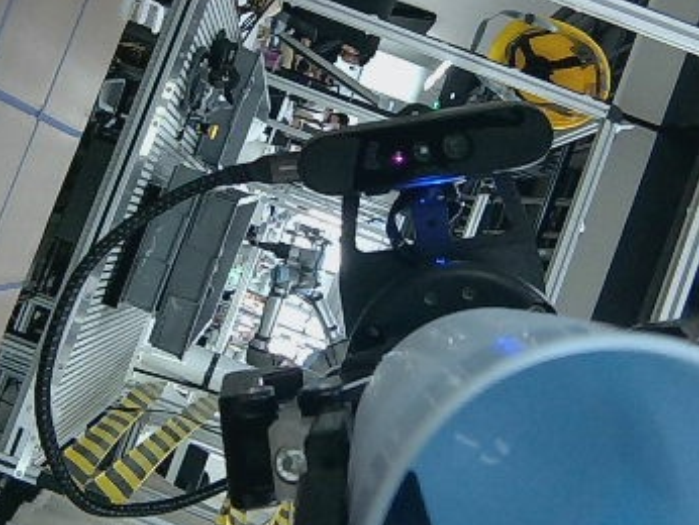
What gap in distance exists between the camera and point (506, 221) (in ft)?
1.091

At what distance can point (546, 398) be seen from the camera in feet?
0.666

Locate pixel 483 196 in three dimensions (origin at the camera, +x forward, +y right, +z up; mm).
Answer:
(354, 50, 25)

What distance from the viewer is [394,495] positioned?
148 mm

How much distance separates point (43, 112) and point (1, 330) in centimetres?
37.8

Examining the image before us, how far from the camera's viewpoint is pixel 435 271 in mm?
304

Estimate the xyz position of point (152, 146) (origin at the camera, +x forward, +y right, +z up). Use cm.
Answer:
(203.4, -43.5, 25.6)

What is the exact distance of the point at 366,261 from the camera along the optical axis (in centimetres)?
31.9

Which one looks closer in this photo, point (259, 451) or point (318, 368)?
point (259, 451)

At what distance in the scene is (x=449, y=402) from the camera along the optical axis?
5.96 inches

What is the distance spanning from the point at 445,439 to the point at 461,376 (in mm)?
51

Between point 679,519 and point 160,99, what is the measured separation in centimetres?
188.3

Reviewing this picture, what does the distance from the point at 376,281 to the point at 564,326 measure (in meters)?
0.139

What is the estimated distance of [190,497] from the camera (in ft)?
0.992

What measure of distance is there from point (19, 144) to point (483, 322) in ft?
3.368

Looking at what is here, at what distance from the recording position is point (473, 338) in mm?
181

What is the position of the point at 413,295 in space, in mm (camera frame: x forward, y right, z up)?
(300, 20, -10)

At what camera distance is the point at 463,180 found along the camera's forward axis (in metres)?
0.324
